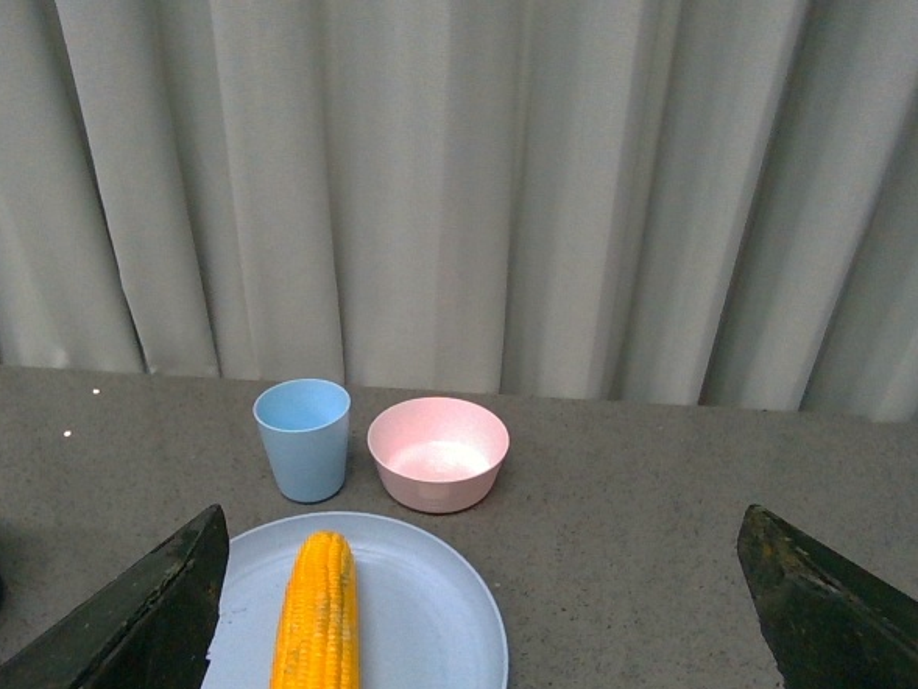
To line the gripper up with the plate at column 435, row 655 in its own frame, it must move 27.0cm down.
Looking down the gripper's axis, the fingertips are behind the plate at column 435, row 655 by 17.2cm.
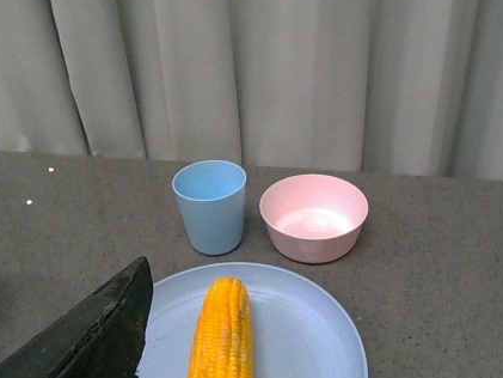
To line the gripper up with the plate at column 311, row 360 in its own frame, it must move 26.8cm down.
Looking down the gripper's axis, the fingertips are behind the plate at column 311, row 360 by 18.2cm.
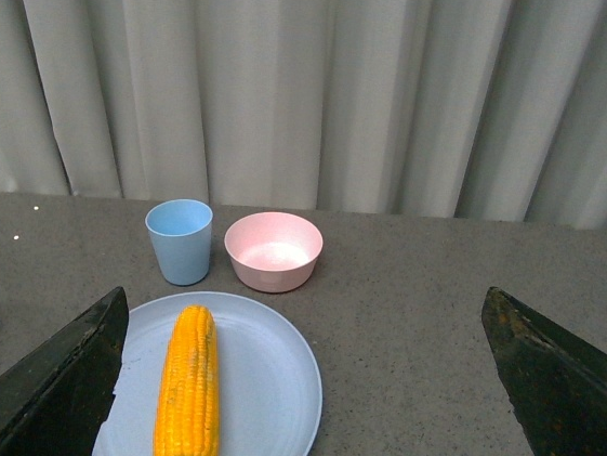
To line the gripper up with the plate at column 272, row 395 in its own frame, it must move 27.0cm down.
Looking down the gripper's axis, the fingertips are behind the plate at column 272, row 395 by 16.7cm.
